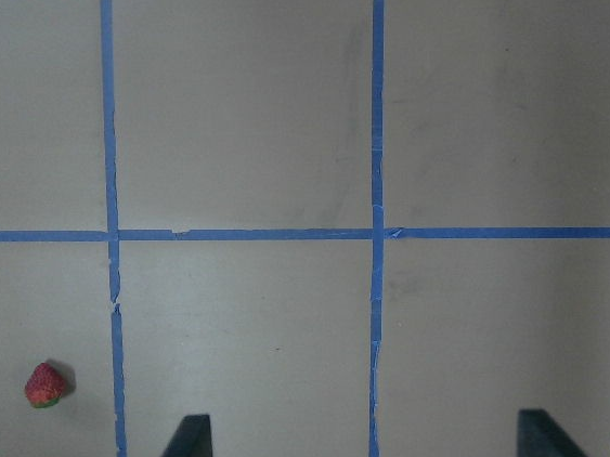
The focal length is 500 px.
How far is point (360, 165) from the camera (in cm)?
45.5
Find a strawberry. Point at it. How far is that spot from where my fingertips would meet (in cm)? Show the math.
Where the fingertips would meet: pixel (361, 424), depth ≈ 16.0 cm
Strawberry: pixel (46, 384), depth ≈ 45.2 cm
Forward = object depth - fingertip depth = 45.2 - 16.0 = 29.2 cm
Right of the fingertips ≈ -26.2 cm
Down from the fingertips ≈ 7.0 cm
Total distance = √(forward² + right² + down²) = √(29.2² + (-26.2)² + 7.0²) = 39.9 cm
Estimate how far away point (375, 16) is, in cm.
44.3
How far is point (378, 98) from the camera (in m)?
0.449
